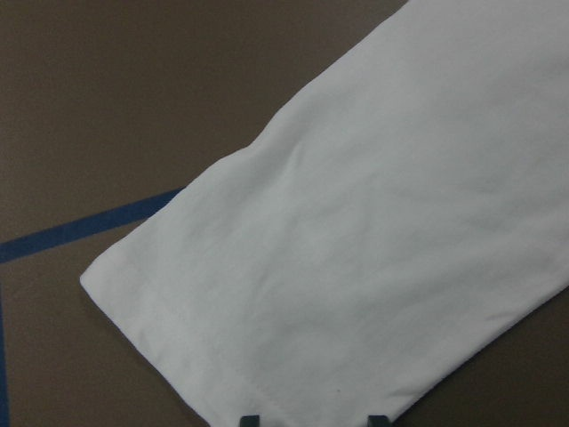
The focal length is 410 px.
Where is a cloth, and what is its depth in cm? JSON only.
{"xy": [342, 260], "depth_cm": 17.9}
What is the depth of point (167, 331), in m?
0.172
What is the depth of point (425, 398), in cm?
15.8
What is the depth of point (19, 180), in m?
0.200
